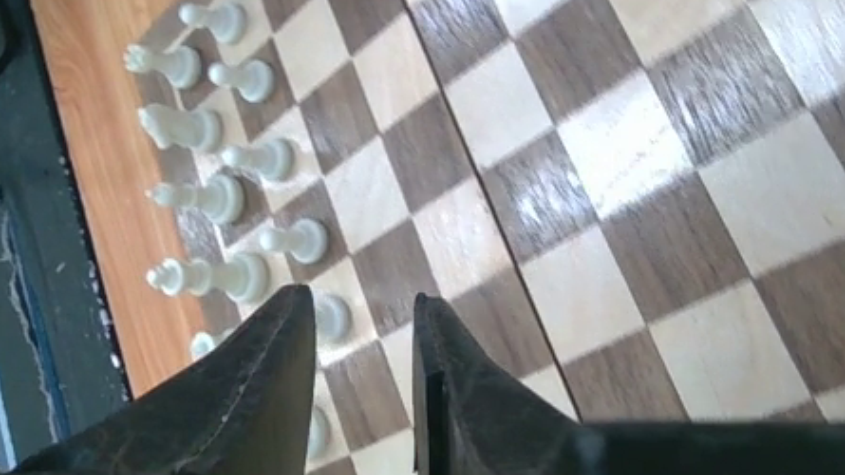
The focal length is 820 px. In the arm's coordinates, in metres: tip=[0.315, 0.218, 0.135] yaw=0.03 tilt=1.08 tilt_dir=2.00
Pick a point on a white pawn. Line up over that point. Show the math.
White pawn: at (225, 19)
Spot straight below the gripper: (583, 293)
Error right in the image: about -0.145 m
Error up in the image: about 0.105 m
Image right, in the arm's axes = (cos(yaw), sin(yaw)) = (cos(0.03), sin(0.03)) = (1.000, 0.030)
Image up, in the arm's axes = (-sin(yaw), cos(yaw)) = (-0.030, 1.000)
Move = error right * image right + error up * image up = -0.145 * (1.000, 0.030) + 0.105 * (-0.030, 1.000) = (-0.148, 0.101) m
Goal = tip + move = (0.315, 0.218) + (-0.148, 0.101) = (0.167, 0.319) m
Length of the move = sqrt((-0.148)^2 + 0.101^2) = 0.179 m
Lined up before moving (within 0.02 m)? 0.179 >= 0.02, so no
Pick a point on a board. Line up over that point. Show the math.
Board: at (659, 139)
Spot straight below the gripper: (583, 293)
Error right in the image: about 0.023 m
Error up in the image: about 0.040 m
Image right, in the arm's axes = (cos(yaw), sin(yaw)) = (cos(0.03), sin(0.03)) = (1.000, 0.030)
Image up, in the arm's axes = (-sin(yaw), cos(yaw)) = (-0.030, 1.000)
Move = error right * image right + error up * image up = 0.023 * (1.000, 0.030) + 0.040 * (-0.030, 1.000) = (0.022, 0.041) m
Goal = tip + move = (0.315, 0.218) + (0.022, 0.041) = (0.337, 0.259) m
Length of the move = sqrt(0.022^2 + 0.041^2) = 0.047 m
Lined up before moving (within 0.02 m)? 0.047 >= 0.02, so no
